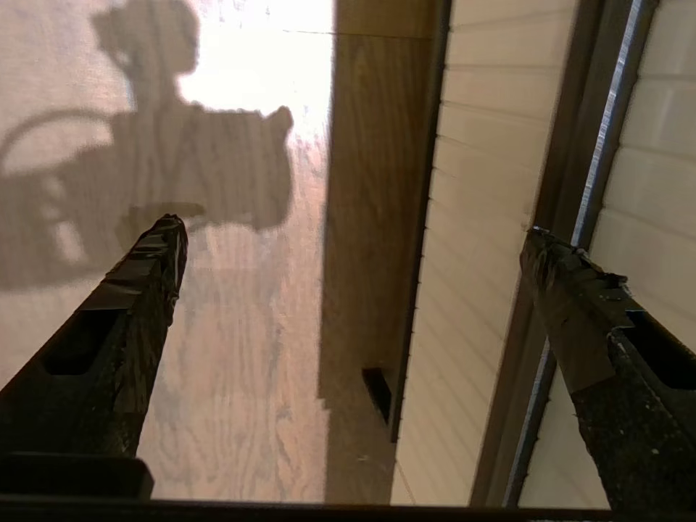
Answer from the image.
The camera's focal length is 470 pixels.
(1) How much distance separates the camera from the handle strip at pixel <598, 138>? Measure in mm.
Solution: 156
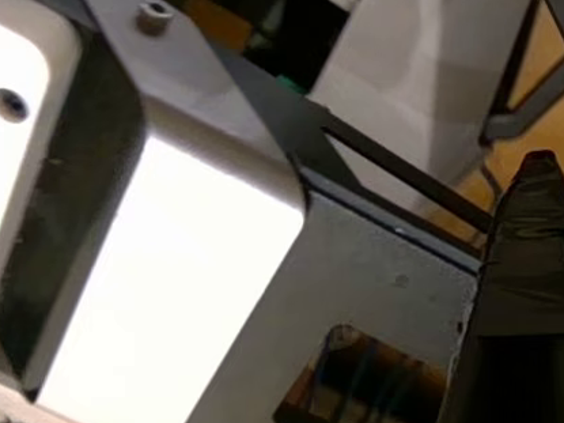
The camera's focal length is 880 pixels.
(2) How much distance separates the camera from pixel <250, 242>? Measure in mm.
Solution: 282
